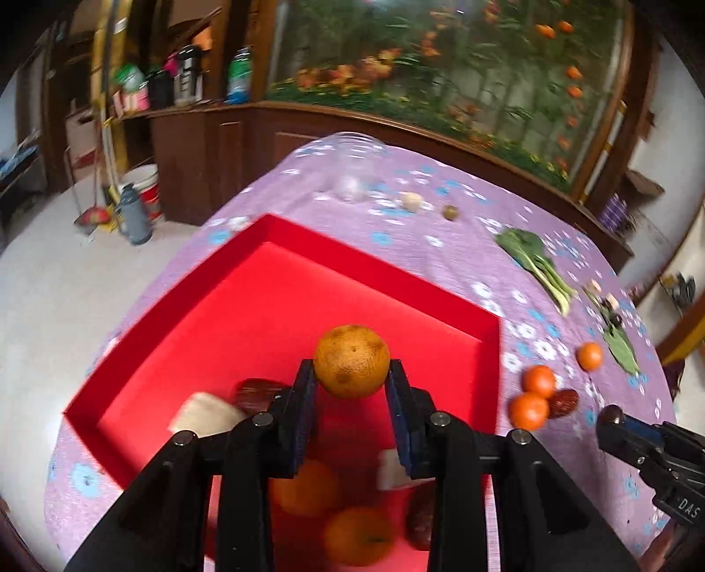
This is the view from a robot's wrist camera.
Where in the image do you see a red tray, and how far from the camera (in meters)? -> column 282, row 286, 0.22 meters
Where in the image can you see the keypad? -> I don't see the keypad anywhere in the frame.
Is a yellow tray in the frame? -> nope
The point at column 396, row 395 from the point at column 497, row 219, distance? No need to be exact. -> 0.47 meters
